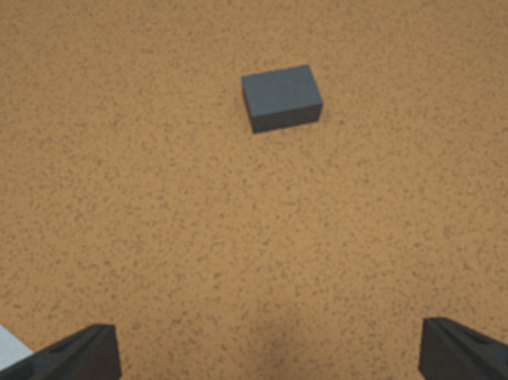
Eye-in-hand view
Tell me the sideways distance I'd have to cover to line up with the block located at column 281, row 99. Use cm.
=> 1.2 centimeters to the right.
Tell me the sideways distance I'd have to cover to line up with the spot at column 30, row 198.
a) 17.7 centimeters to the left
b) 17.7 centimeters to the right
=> a)
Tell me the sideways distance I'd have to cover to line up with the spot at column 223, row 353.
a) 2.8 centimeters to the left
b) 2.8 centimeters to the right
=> a)
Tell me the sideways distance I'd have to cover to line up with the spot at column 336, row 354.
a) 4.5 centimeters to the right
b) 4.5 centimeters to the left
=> a)
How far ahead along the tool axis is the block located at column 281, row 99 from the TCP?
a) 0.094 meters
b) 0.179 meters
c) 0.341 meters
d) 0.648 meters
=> b)
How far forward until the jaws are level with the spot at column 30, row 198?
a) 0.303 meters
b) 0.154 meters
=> b)
